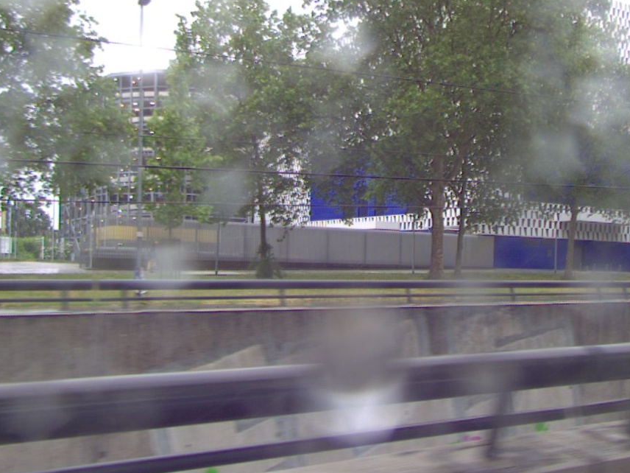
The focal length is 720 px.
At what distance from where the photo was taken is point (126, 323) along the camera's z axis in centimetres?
967

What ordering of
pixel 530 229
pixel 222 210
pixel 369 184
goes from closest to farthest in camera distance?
pixel 222 210 < pixel 369 184 < pixel 530 229

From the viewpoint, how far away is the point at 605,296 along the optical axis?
14411 millimetres

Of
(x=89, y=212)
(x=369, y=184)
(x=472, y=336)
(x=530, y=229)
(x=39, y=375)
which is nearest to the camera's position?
(x=39, y=375)

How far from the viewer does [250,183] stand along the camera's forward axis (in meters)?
39.4

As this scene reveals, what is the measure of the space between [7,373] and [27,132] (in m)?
26.3

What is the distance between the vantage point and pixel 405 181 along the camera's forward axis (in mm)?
40531

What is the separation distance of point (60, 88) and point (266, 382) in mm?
26767

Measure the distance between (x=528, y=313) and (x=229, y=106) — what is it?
27.2 metres

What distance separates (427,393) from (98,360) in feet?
17.9

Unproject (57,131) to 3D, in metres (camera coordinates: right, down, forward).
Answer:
(-10.64, -4.16, 30.41)

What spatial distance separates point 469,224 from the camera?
177 feet

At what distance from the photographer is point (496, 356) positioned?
12913 mm

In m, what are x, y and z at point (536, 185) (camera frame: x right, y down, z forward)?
(17.85, -3.91, 57.94)

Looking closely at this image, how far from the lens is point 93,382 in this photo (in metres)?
9.44

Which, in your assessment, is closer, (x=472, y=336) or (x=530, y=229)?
(x=472, y=336)

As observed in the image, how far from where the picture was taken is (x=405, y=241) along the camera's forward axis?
60.6 m

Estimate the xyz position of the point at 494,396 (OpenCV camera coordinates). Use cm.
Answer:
(324, 276, 1290)

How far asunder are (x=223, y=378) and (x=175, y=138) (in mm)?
23135

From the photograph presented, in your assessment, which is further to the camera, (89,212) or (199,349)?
(89,212)

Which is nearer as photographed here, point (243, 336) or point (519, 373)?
point (243, 336)

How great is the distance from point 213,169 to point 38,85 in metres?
10.8

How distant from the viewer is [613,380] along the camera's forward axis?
14.4 metres
